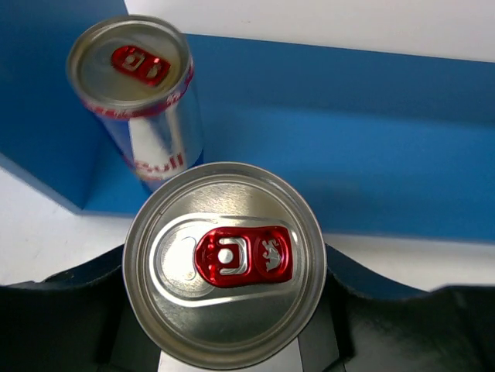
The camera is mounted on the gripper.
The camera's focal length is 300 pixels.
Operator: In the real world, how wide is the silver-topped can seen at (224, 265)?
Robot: 2.1 inches, roughly.
